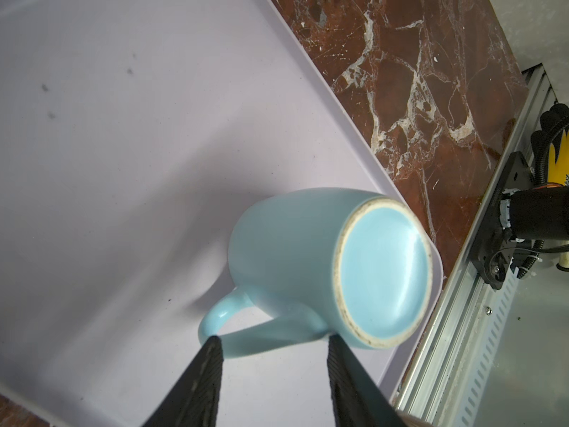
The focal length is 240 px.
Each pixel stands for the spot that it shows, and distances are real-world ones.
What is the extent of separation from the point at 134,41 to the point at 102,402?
0.685 feet

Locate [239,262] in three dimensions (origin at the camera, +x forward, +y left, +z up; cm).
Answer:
(15.1, 2.9, -2.9)

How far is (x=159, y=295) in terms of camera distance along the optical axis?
0.496 ft

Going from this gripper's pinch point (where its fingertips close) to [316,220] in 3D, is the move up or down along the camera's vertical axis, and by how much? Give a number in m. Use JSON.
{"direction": "up", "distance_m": 0.048}

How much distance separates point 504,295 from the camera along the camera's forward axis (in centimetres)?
34.6

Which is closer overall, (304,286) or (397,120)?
(304,286)

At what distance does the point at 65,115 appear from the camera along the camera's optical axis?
134mm

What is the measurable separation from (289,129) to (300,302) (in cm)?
14.5

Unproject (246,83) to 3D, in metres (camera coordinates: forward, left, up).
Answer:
(0.187, 0.030, 0.096)

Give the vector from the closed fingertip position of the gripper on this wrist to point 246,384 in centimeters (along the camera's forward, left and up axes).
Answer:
(8.0, 2.4, -6.6)

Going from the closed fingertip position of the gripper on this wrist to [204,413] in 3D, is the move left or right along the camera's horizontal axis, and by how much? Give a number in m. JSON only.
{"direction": "left", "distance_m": 0.020}

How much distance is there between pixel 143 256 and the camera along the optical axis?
148 millimetres

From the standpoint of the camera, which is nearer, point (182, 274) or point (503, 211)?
point (182, 274)

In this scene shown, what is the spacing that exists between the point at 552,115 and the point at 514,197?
174mm

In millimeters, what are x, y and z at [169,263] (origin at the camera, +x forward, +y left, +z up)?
(155, 76, -31)

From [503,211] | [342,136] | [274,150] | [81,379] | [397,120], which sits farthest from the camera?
[503,211]

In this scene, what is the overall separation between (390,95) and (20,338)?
0.347 m

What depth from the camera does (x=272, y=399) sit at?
0.183m

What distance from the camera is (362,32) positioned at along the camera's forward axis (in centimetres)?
25.4

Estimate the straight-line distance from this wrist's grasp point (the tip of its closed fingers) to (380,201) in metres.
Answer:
0.071

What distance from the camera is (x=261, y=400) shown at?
0.588 feet

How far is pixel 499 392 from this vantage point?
327 millimetres

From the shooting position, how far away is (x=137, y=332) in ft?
0.474

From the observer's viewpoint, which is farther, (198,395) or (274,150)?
(274,150)

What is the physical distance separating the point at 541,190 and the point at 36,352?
0.509 m

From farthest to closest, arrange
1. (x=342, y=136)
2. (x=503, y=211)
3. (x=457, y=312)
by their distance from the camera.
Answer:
(x=503, y=211) > (x=457, y=312) > (x=342, y=136)
